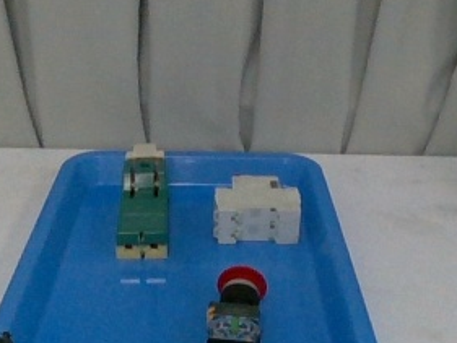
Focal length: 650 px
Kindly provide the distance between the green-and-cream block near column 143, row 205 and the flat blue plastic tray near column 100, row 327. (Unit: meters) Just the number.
0.133
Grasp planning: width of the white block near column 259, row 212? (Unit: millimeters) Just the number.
74
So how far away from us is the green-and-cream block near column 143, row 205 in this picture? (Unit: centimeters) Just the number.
58.3
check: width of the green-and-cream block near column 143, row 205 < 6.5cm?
yep
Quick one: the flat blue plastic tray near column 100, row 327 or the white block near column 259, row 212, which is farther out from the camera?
white block
